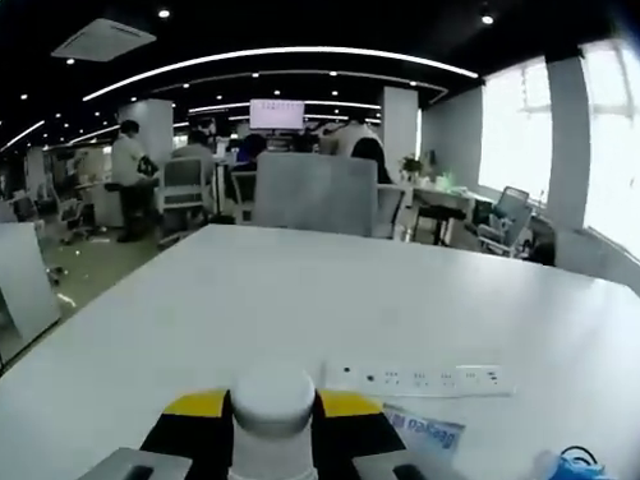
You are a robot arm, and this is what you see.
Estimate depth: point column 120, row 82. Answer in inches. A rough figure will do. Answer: approximately 132in
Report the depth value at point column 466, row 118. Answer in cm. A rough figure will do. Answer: approximately 388cm
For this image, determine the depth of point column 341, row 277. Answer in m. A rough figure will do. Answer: approximately 0.56m
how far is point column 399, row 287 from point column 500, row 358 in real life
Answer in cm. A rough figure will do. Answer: approximately 25cm
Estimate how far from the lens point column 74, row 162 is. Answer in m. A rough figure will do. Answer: approximately 3.23m
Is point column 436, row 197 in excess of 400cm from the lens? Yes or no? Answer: no
